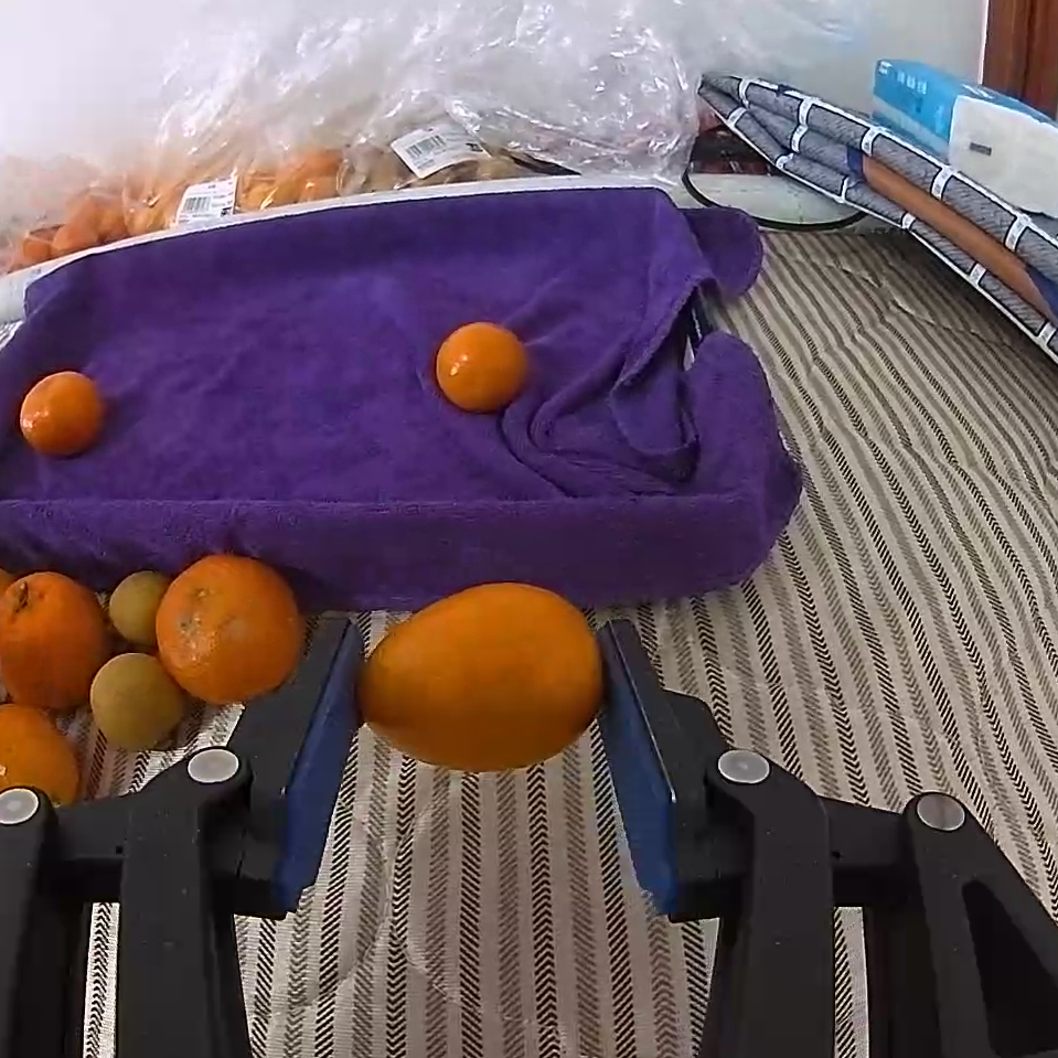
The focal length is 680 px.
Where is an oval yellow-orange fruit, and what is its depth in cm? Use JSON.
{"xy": [485, 681], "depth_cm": 10.0}
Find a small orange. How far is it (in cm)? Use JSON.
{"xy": [228, 617], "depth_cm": 16.2}
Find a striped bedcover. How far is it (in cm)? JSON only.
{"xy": [989, 607], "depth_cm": 15.8}
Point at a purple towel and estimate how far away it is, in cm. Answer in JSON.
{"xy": [258, 363], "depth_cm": 28.8}
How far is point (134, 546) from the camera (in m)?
0.19
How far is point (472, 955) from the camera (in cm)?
12.0
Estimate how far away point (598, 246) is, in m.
0.30
